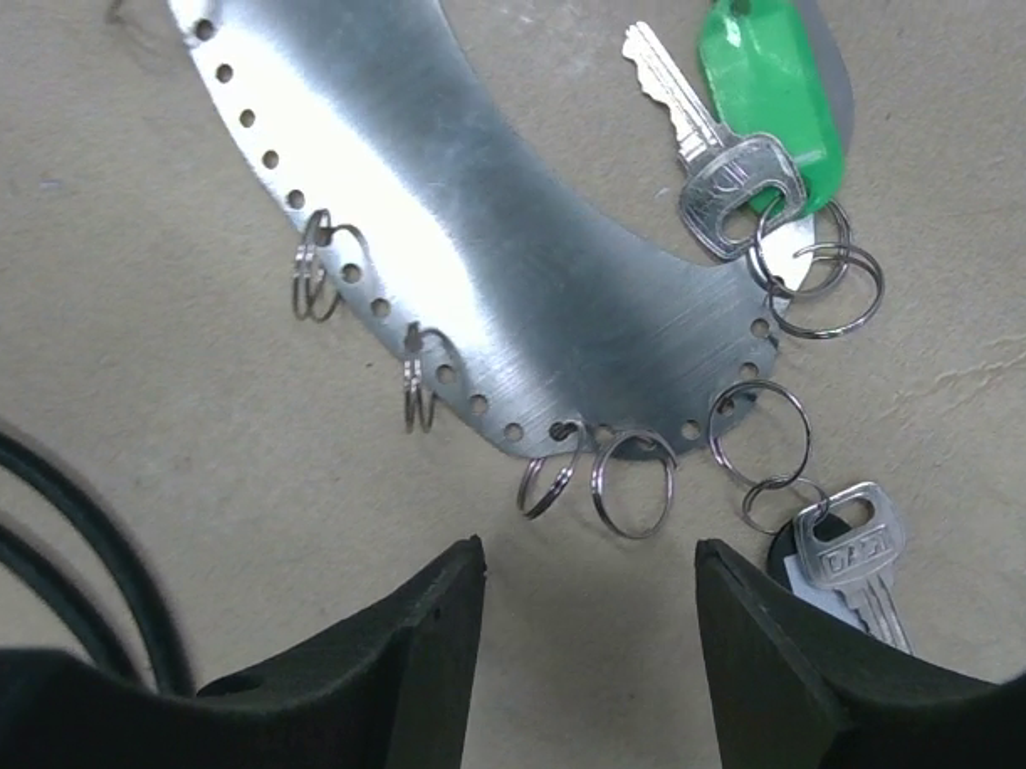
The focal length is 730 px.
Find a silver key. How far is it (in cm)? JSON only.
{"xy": [736, 167], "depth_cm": 15.3}
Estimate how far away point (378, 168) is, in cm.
15.4
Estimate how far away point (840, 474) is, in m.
0.16
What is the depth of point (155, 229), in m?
0.15
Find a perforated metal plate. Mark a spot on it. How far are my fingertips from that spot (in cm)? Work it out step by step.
Where the fingertips would meet: pixel (590, 542), depth ≈ 14.8 cm
Perforated metal plate: pixel (588, 331), depth ≈ 15.8 cm
Forward = object depth - fingertip depth = 15.8 - 14.8 = 1.0 cm
Right of the fingertips ≈ -0.1 cm
Down from the fingertips ≈ -4.4 cm
Distance = sqrt(forward^2 + right^2 + down^2) = sqrt(1.0^2 + (-0.1)^2 + (-4.4)^2) = 4.5 cm
